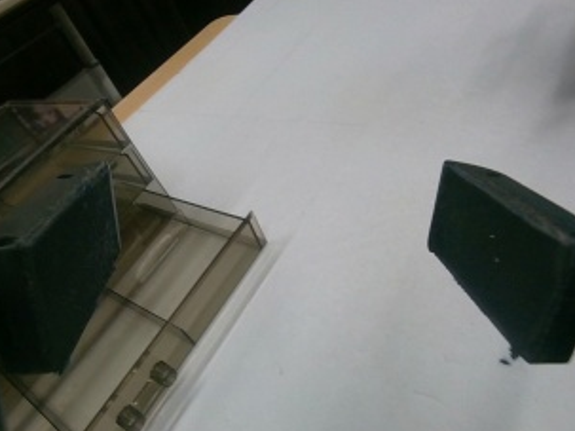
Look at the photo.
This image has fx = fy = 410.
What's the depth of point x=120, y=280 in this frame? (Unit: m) Roughly 0.279 meters
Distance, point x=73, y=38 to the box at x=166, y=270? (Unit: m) Roughly 1.491 meters
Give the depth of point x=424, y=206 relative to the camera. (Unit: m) Roughly 0.255 meters
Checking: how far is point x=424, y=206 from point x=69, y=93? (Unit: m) Roughly 1.573 meters
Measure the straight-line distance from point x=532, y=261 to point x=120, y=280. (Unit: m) Roughly 0.261 meters
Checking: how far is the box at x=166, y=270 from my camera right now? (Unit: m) Roughly 0.275 meters
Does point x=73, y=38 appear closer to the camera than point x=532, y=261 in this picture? No
